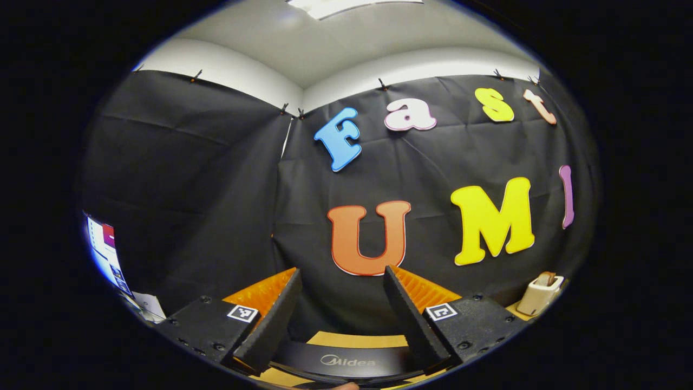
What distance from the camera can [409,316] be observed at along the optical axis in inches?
2.91

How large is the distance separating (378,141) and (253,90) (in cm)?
113.8

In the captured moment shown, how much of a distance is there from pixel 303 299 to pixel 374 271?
336mm

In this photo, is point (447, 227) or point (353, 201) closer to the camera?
point (447, 227)

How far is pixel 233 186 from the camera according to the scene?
613 mm

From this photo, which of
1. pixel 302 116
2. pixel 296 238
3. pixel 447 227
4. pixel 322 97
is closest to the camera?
pixel 447 227

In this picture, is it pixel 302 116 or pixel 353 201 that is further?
pixel 302 116

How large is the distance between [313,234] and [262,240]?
0.236 metres

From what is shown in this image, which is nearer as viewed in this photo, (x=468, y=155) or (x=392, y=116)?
(x=468, y=155)

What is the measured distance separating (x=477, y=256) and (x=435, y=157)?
396 millimetres

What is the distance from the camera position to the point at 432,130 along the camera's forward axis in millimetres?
542

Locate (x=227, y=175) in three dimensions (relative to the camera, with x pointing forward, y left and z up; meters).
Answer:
(0.600, 0.499, 0.103)

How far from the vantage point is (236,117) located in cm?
63.1

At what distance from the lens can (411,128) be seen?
23.13 inches

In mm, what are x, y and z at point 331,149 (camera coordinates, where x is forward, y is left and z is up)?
(726, 63, 233)

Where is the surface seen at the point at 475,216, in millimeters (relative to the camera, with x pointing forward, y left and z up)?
(413, -396, -70)

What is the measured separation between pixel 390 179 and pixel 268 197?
523 millimetres

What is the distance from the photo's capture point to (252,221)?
2.076 feet

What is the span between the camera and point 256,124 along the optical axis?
73.2 centimetres

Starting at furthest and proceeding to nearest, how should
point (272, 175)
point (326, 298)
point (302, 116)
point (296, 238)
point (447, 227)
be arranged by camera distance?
point (302, 116) > point (272, 175) > point (296, 238) > point (326, 298) > point (447, 227)

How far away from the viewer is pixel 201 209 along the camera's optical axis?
0.494m

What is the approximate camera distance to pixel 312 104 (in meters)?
1.222

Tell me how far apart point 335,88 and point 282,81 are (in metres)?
0.540
